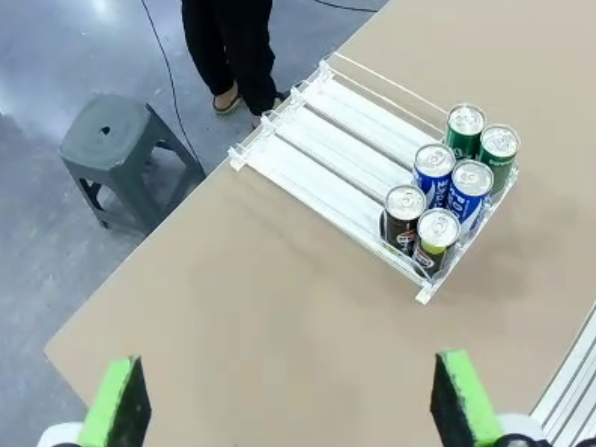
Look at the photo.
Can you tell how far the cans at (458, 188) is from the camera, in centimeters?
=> Its depth is about 63.5 cm.
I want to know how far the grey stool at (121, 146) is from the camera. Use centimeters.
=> The grey stool at (121, 146) sits about 150.7 cm away.
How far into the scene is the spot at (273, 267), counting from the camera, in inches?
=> 30.6 in or so.
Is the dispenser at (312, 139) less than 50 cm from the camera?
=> no
